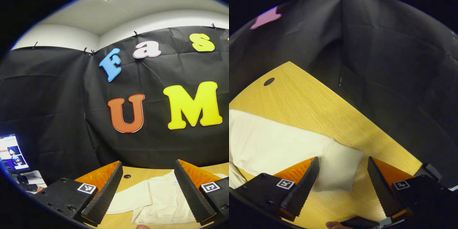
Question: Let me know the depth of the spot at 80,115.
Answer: approx. 987 mm

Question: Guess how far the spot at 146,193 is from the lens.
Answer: approx. 383 mm

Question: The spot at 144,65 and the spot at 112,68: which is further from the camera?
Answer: the spot at 112,68

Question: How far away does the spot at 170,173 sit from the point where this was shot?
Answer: approx. 502 mm

